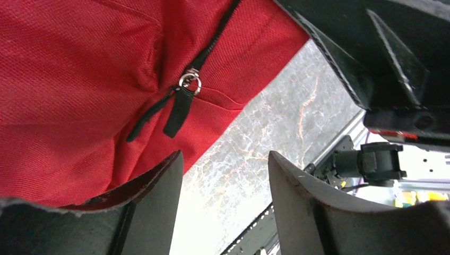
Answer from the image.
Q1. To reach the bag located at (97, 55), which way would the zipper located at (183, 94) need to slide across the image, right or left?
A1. left

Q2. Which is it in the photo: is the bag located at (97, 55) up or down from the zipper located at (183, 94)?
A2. up

